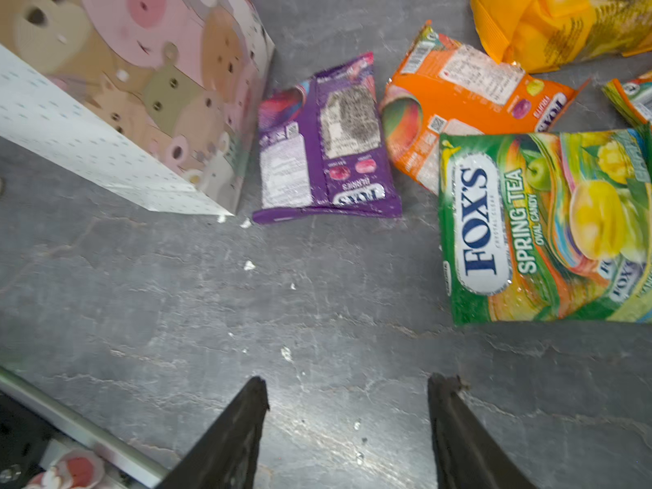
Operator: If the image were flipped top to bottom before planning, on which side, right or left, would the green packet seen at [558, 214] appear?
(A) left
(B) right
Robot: B
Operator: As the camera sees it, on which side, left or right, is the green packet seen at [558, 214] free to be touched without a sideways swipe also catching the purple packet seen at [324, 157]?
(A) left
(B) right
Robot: B
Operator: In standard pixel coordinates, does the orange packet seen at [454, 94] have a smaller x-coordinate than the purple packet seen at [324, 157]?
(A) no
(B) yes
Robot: A
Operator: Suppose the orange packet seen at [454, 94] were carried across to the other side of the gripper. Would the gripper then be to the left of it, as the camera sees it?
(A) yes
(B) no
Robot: B
